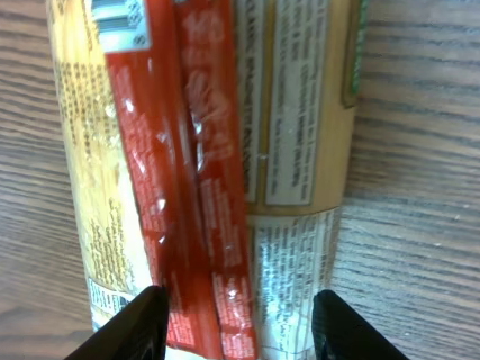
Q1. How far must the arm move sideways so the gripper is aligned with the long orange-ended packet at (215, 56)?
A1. 0.5 cm left

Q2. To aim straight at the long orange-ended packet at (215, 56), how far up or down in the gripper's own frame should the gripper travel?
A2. 6.2 cm up

